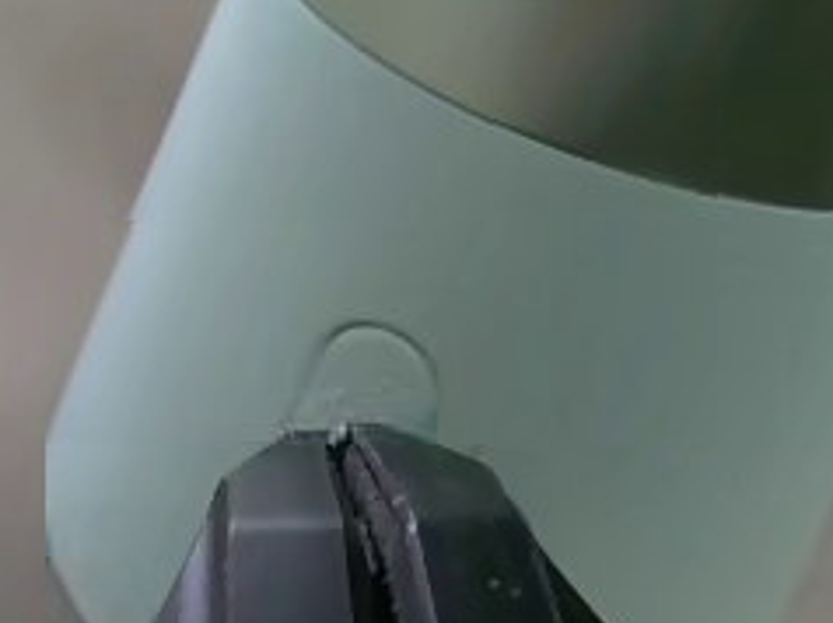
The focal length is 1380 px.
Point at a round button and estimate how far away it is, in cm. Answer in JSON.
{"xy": [365, 376], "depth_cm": 10.8}
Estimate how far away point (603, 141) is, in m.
0.098
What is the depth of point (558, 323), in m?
0.104
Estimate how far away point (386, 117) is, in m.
0.103
